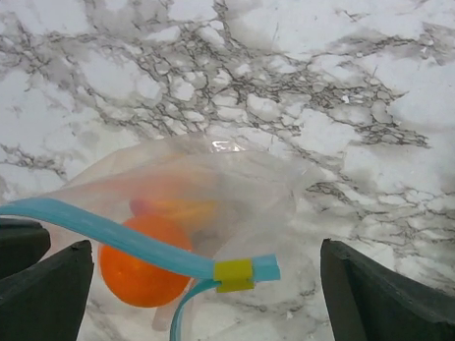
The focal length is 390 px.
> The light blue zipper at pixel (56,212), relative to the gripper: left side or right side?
Left
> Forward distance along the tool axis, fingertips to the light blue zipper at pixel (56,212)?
9 millimeters
